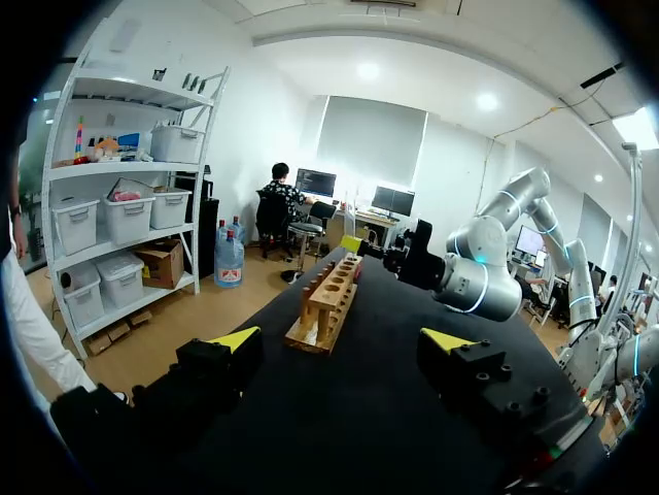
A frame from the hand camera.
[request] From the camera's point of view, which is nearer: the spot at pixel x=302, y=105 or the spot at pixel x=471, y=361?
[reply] The spot at pixel x=471, y=361.
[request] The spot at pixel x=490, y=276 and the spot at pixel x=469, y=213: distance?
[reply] Roughly 108.6 inches.
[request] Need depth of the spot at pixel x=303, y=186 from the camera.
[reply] Roughly 116.9 inches.
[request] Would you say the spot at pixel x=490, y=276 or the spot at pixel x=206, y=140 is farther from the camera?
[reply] The spot at pixel x=206, y=140.
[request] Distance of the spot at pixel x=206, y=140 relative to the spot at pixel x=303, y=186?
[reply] Roughly 74.2 inches.
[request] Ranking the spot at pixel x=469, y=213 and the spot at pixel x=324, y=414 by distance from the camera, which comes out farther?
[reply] The spot at pixel x=469, y=213.
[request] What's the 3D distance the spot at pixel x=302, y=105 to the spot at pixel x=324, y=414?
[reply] Roughly 136.1 inches.
